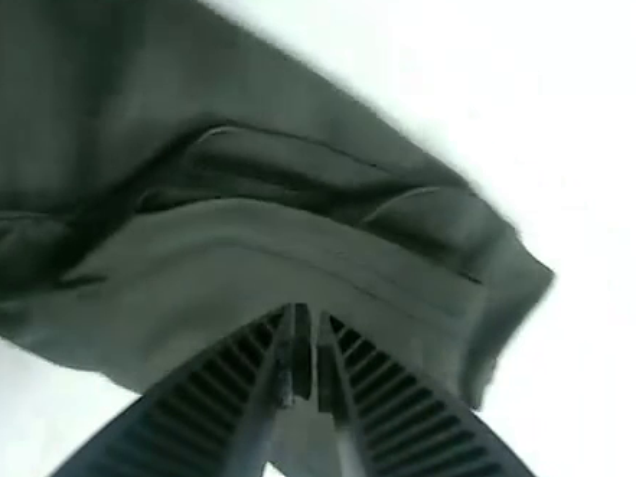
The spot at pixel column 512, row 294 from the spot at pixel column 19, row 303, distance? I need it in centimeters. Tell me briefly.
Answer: My estimate is 16.0 cm.
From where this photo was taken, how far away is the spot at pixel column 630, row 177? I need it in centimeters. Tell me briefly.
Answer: Maybe 21.5 cm.
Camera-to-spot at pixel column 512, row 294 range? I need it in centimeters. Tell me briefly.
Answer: Roughly 22.3 cm.
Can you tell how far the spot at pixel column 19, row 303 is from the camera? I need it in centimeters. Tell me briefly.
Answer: That's 20.4 cm.
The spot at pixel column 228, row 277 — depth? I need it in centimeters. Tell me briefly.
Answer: About 21.2 cm.
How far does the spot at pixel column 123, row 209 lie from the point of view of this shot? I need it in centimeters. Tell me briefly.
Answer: It's 20.3 cm away.
